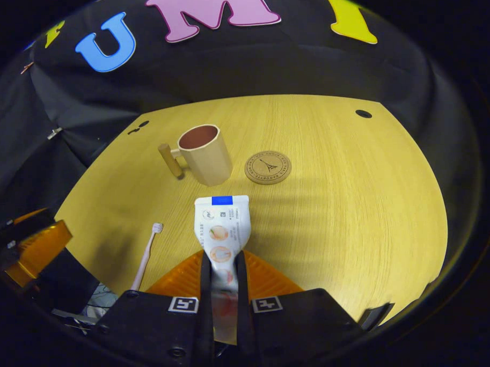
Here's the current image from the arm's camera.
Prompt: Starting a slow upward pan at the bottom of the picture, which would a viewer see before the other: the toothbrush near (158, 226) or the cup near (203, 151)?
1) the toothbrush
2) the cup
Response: 1)

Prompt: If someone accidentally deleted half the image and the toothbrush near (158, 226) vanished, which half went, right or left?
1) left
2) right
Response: 1)

